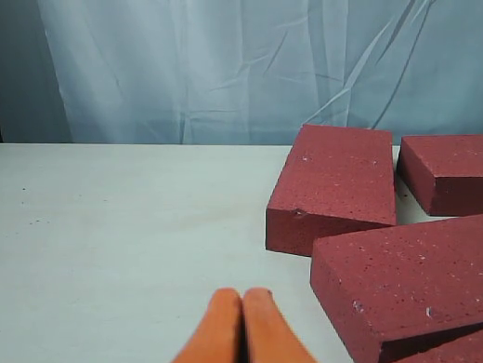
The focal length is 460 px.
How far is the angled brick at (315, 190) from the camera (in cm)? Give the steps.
Physical size ~ 12.2 cm
Edges: (273, 190), (394, 190)
Size in the image = 394 - 273 = 121 px
Depth = focal length * physical size / size in the image = 460 * 12.2 / 121 = 46.4 cm
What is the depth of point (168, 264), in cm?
44.2
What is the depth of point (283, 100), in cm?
70.3
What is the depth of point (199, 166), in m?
0.63
